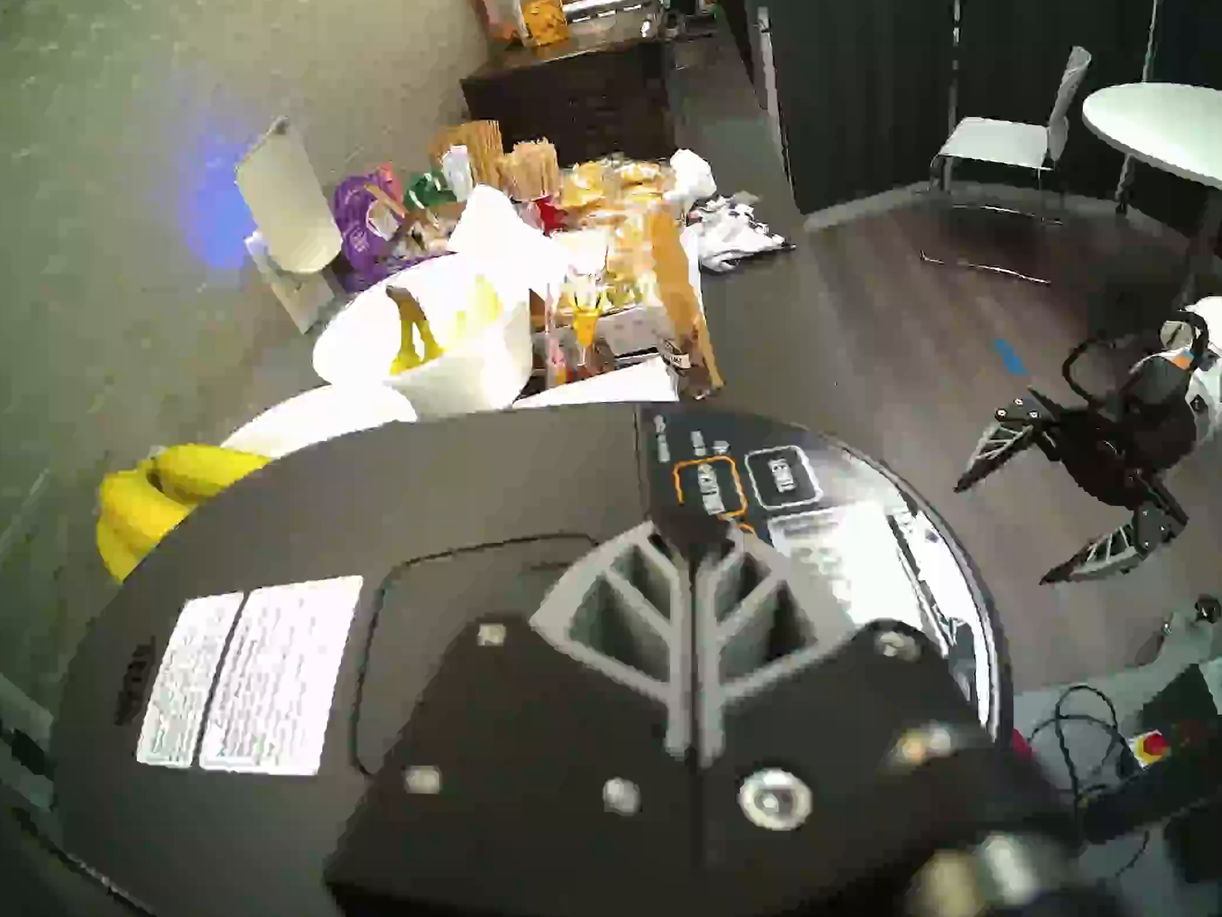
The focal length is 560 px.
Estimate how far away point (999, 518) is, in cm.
145.6
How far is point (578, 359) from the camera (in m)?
0.650
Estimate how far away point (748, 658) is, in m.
0.087
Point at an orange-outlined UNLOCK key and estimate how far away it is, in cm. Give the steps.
Location: (710, 481)
Endpoints: (676, 494), (741, 484)
Size in the image = √((741 − 676)² + (494 − 484)²) = 66 px
True size ≈ 1.8 cm
Depth = focal length × true size / size in the image = 560 × 1.8 / 66 = 15.3 cm
